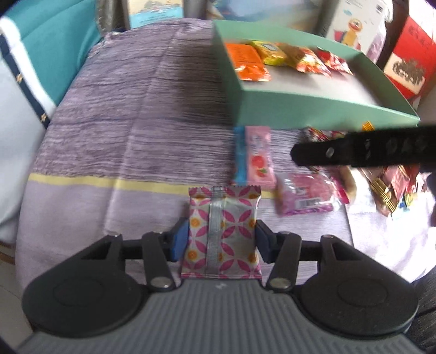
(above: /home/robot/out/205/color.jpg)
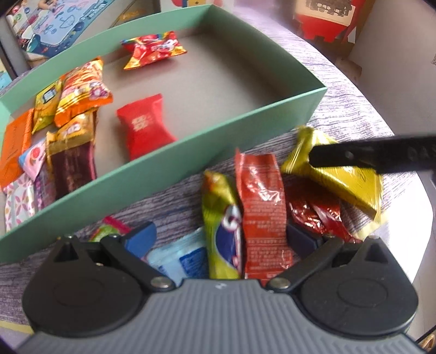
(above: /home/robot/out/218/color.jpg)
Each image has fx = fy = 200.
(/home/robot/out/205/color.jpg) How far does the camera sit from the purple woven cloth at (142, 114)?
It's roughly 23.1 cm from the lens.
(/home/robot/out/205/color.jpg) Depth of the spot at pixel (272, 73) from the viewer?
Roughly 30.1 cm.
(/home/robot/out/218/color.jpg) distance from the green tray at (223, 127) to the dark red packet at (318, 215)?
The distance is about 10.8 cm.
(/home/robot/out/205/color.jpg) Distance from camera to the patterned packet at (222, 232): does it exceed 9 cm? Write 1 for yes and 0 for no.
1
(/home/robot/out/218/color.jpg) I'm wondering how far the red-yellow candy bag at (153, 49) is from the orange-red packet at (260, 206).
It comes to 23.3 cm.
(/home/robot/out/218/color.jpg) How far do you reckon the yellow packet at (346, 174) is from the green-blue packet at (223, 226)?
approx 11.5 cm
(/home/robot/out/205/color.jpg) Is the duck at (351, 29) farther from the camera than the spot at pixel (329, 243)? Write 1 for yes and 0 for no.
1
